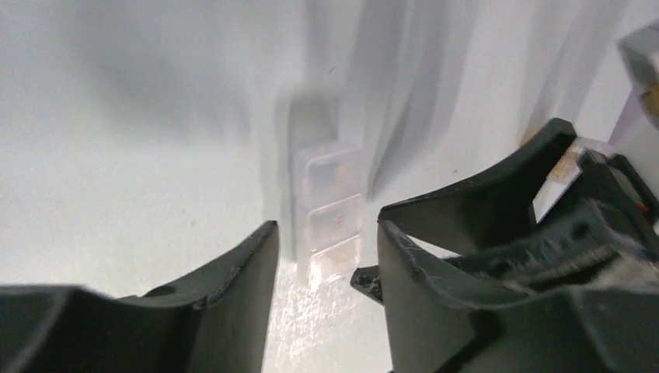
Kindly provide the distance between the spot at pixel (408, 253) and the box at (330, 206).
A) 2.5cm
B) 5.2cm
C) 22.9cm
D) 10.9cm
D
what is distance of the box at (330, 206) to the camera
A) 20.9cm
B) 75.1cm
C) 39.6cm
A
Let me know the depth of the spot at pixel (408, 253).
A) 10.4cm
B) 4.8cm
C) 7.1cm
A
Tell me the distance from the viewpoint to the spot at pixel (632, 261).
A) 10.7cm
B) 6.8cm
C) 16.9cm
A
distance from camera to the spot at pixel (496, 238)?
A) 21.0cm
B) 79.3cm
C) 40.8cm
A
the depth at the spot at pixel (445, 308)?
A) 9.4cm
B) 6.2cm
B
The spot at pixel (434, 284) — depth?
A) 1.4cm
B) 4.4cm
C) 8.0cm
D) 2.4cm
C
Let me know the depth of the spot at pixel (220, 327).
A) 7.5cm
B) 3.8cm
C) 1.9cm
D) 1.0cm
A
